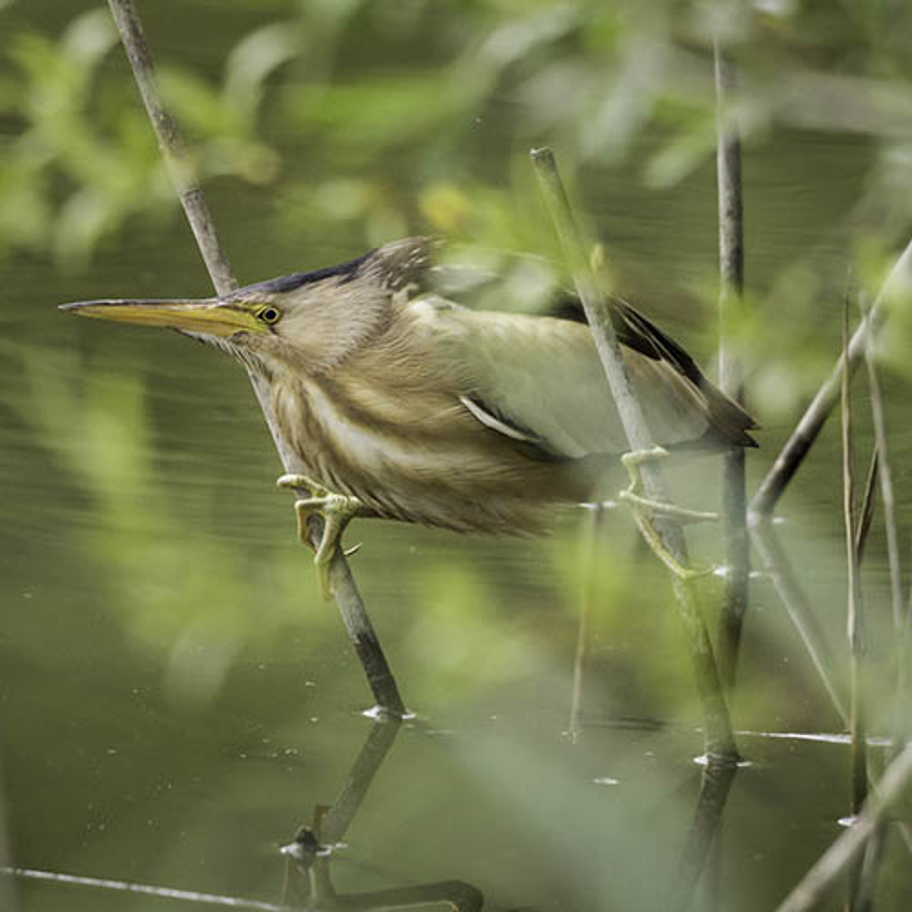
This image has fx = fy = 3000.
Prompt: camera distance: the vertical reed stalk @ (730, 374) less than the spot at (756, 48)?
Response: no

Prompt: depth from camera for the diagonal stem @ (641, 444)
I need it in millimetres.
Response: 1096 mm

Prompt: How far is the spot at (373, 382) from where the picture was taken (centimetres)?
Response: 114.4 cm

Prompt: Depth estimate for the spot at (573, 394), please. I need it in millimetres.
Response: 1184 mm

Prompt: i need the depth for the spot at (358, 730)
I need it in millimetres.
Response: 1165 mm

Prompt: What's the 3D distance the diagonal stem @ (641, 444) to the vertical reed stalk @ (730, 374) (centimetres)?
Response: 15.7 cm

